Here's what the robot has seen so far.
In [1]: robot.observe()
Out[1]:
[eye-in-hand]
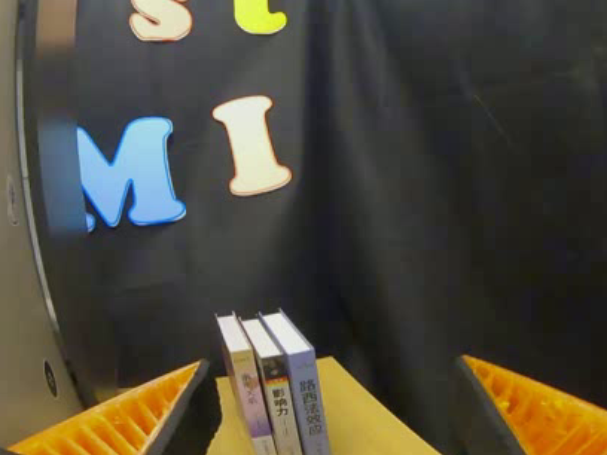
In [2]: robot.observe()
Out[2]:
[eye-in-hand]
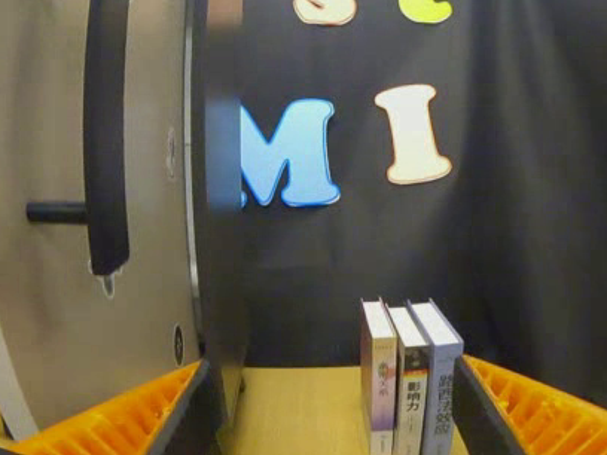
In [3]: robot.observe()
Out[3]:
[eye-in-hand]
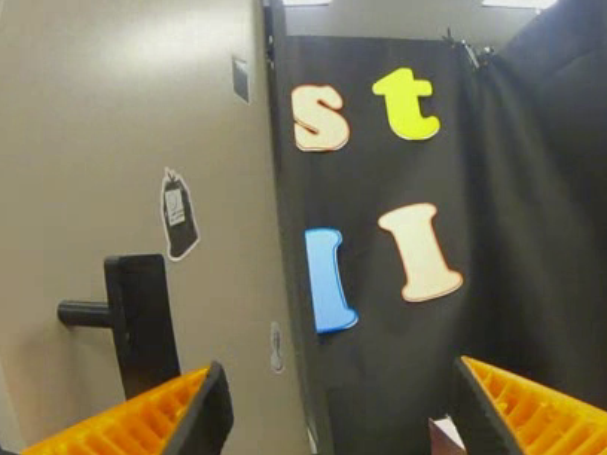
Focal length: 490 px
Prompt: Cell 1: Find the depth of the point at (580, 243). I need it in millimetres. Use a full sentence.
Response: Relative to the camera, the point at (580, 243) sits at a depth of 676 mm.

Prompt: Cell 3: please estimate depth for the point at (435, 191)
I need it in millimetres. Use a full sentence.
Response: The scene depth at the point at (435, 191) is 1237 mm.

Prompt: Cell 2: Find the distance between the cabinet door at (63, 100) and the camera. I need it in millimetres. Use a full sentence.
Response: In camera coordinates, the cabinet door at (63, 100) has a depth of 178 mm.

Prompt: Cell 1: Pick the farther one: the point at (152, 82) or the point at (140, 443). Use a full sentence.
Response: Of the point at (152, 82) and the point at (140, 443), the one farther from the camera is the point at (152, 82).

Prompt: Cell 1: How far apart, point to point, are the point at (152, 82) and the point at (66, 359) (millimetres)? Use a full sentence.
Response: Measured in 3D, the distance from the point at (152, 82) to the point at (66, 359) is 871 mm.

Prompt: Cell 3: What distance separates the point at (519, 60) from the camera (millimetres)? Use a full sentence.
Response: The point at (519, 60) is at a depth of 1142 mm.

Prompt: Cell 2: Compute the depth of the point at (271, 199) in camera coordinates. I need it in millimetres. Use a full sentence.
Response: The scene depth at the point at (271, 199) is 1127 mm.

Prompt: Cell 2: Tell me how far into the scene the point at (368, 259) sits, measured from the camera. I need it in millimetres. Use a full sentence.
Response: The point at (368, 259) appears at a camera distance of 1137 mm.

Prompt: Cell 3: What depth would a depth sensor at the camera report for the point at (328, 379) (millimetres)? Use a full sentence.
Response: The picture puts the point at (328, 379) at a depth of 1088 mm.

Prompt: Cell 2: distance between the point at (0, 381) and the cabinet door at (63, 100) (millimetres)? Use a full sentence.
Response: The point at (0, 381) and the cabinet door at (63, 100) are 130 mm apart.

